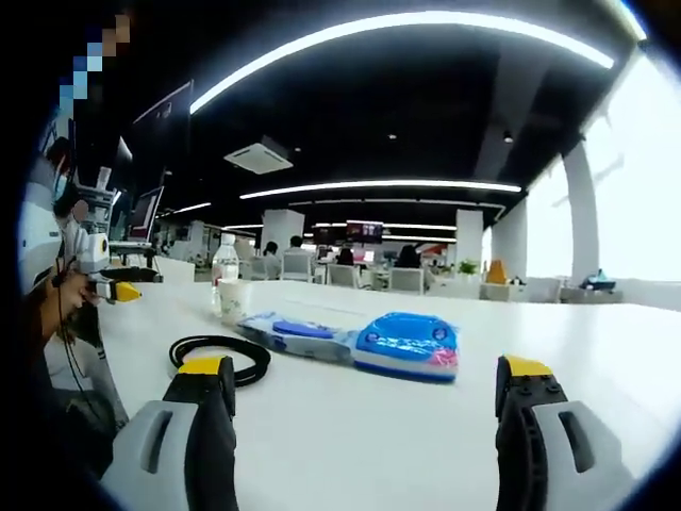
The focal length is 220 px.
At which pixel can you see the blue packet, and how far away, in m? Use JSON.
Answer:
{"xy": [372, 343], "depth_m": 0.282}

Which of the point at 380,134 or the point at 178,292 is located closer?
the point at 178,292

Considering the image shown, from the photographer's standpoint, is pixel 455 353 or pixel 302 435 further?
pixel 455 353

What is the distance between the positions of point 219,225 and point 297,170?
2719 millimetres

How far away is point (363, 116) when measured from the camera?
261.4cm

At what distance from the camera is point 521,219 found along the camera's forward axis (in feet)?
12.32

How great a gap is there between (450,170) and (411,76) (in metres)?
2.30

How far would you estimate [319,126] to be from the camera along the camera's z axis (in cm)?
283.3

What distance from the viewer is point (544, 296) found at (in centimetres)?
200.7

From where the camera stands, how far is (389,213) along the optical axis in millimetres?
5304

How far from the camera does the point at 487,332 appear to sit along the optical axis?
0.46 m

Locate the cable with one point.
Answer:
(218, 355)

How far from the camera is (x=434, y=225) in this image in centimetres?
511.9

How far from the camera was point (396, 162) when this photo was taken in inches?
148.77

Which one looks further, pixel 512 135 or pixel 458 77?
pixel 512 135

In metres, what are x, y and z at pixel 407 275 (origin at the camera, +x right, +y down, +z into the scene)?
(0.547, 0.187, 2.775)

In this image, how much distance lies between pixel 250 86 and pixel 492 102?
9.605ft

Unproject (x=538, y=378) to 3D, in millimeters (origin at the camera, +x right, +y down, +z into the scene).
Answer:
(76, 51, 66)

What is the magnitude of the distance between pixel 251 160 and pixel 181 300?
11.699 feet
